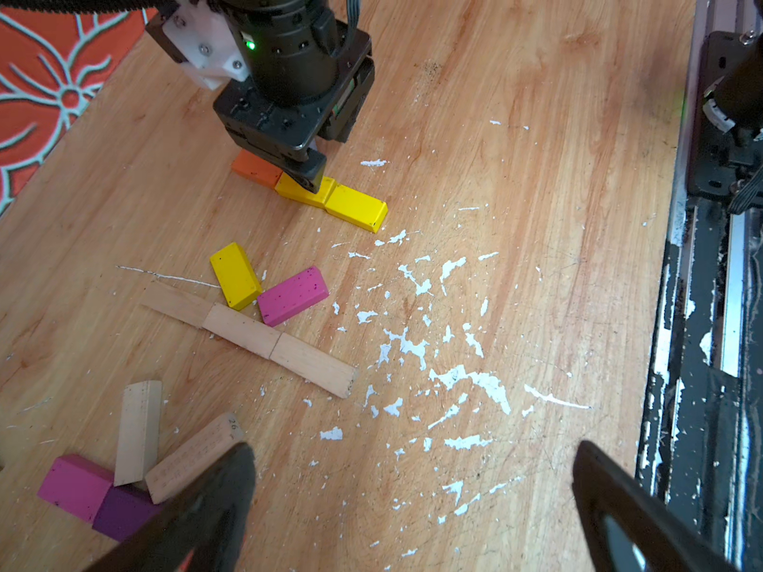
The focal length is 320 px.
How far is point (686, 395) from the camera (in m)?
0.255
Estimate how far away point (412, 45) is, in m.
0.404
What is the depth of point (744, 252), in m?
0.283
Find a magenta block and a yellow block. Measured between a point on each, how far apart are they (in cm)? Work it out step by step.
Magenta block: pixel (297, 292), depth ≈ 29.7 cm
Yellow block: pixel (240, 284), depth ≈ 30.8 cm
Gap across the image ≈ 5.9 cm
Depth gap = 30.8 - 29.7 = 1.1 cm
Total distance = √(gap across the image² + depth gap²) = √(5.9² + 1.1²) = 6.0 cm
